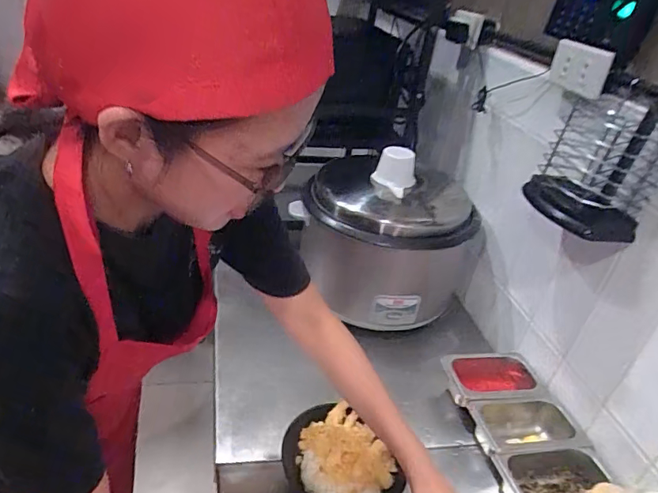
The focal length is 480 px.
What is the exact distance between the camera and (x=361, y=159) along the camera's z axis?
1278 millimetres

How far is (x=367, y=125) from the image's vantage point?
1.223 metres

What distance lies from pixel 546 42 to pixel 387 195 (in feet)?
1.239

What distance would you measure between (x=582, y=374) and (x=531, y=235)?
27.6cm

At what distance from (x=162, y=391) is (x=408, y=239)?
1.553m

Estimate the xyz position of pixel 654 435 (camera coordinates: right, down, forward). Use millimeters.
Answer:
(463, 271, 714)

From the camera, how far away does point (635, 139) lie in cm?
64.8

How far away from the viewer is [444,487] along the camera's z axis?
23.64 inches

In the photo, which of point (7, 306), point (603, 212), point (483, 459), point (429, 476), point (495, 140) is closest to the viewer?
point (429, 476)

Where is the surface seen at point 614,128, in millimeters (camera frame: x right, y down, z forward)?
(390, -162, 680)

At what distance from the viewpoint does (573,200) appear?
70.6cm

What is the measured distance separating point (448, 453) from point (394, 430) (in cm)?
32.0

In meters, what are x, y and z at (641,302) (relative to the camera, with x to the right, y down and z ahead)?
(0.455, 0.082, 0.728)

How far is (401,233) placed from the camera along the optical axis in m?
0.923

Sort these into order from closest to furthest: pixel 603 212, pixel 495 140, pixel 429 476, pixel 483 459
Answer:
pixel 429 476
pixel 603 212
pixel 483 459
pixel 495 140

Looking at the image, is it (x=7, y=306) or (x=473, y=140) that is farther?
(x=7, y=306)

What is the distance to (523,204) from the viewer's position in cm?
96.2

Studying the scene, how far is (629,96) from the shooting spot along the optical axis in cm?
71.3

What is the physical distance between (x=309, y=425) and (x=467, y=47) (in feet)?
2.861

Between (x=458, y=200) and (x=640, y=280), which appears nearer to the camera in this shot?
(x=640, y=280)

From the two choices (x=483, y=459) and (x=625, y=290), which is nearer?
(x=625, y=290)

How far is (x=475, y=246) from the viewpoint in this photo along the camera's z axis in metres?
1.086

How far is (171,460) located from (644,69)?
6.724ft
